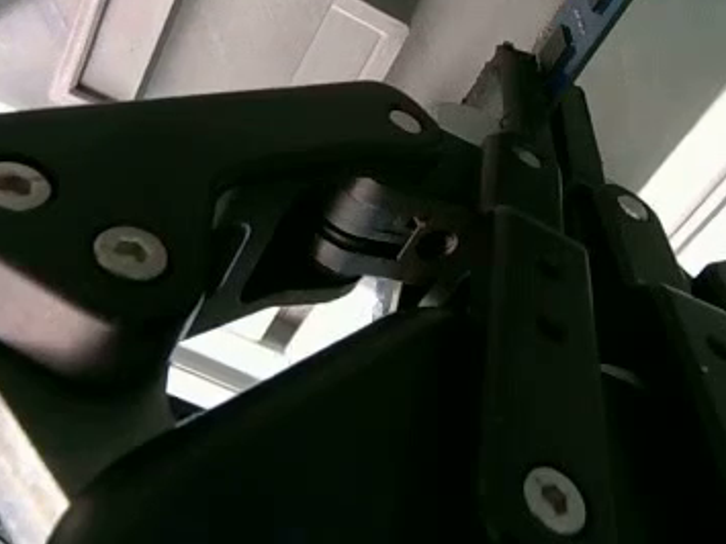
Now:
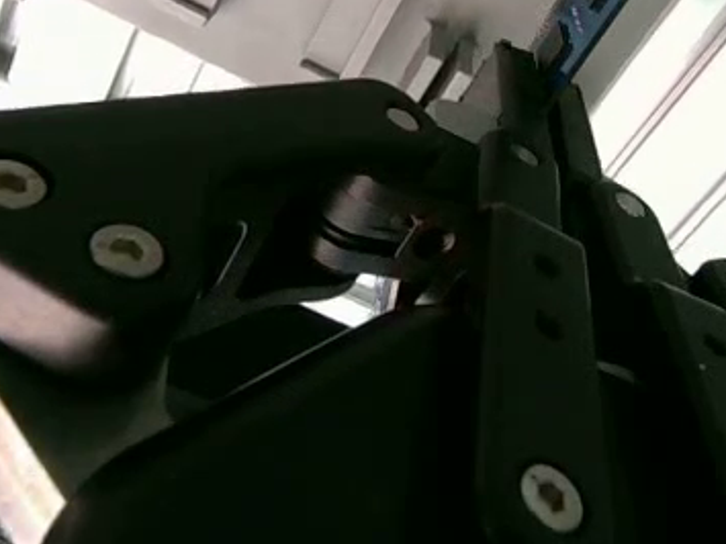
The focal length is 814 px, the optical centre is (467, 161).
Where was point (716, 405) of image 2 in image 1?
on the gripper
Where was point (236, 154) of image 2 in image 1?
on the gripper
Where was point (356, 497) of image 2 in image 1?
on the gripper
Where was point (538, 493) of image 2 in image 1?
on the gripper
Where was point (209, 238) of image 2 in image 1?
on the gripper
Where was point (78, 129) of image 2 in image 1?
on the gripper
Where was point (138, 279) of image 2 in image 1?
on the gripper
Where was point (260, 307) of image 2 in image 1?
on the gripper
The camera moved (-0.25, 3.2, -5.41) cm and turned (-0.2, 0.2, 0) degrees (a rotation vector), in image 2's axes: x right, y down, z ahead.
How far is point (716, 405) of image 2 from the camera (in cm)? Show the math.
Match in image 1: it moves with the camera, so can't triangulate
Depth by eye ≈ 8.5 cm
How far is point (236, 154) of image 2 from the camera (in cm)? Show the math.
Match in image 1: it moves with the camera, so can't triangulate
Depth by eye ≈ 9.4 cm
